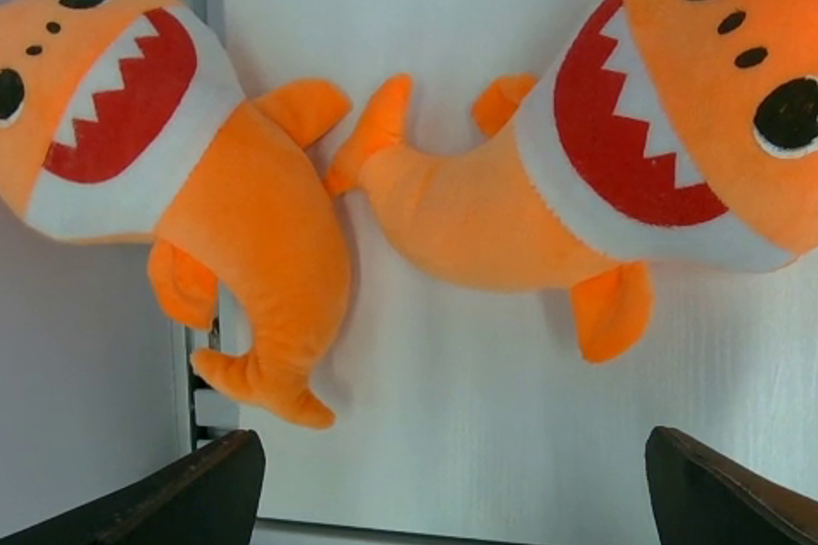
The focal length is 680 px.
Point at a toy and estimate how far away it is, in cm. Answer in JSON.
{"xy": [118, 130], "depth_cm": 26.9}
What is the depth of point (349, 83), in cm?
32.5
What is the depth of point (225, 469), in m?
0.127
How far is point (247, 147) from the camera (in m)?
0.288
